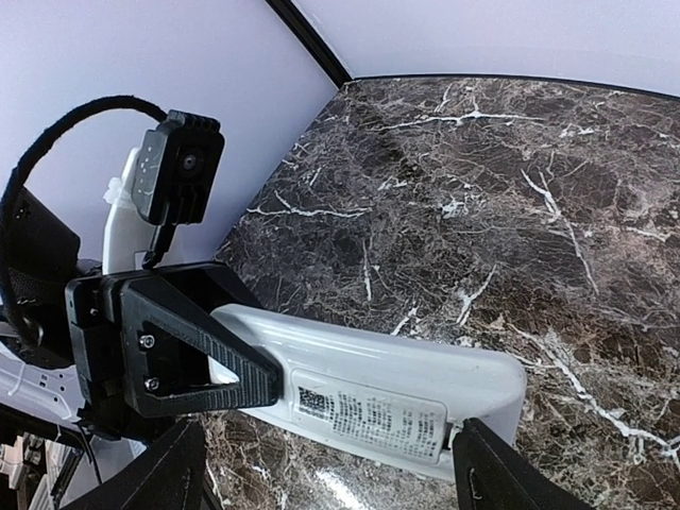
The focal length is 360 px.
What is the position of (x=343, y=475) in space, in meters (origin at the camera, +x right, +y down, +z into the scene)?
(0.014, 0.214, 0.312)

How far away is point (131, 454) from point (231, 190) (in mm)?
532

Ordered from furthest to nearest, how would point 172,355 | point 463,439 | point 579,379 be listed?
1. point 579,379
2. point 172,355
3. point 463,439

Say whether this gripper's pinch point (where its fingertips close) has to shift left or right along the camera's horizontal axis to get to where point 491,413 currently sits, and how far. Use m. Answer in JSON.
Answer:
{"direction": "right", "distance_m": 0.047}

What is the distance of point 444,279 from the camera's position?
36.3cm

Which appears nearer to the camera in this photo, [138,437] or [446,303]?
[446,303]

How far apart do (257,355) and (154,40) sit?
62.9 cm

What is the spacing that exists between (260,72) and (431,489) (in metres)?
0.73

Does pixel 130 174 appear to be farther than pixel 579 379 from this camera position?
No

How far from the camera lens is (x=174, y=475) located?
2.85 inches

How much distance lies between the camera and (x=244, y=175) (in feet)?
2.30

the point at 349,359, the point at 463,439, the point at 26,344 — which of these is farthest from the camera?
the point at 26,344

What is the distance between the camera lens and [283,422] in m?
0.14

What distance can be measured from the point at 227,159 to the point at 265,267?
253 mm

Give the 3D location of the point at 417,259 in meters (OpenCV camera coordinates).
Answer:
(0.097, 0.004, 0.396)

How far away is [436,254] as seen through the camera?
384 mm

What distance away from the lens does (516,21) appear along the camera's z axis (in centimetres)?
38.1

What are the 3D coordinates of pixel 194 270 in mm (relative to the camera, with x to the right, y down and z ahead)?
(-70, 7, 179)

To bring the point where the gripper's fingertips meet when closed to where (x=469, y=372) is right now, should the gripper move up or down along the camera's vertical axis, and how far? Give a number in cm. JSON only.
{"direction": "up", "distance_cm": 1.8}

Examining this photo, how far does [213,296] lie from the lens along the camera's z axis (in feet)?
0.59

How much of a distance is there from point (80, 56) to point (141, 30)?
0.385 feet

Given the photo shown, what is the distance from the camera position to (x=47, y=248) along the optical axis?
0.565 ft

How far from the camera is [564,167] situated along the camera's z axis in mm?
335

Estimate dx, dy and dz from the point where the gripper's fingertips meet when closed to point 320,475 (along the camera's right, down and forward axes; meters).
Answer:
(-0.010, 0.171, 0.231)

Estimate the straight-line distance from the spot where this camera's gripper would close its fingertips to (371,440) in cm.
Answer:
2.4

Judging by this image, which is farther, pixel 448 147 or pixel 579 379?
pixel 448 147

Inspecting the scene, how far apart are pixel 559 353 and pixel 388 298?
7.50 inches
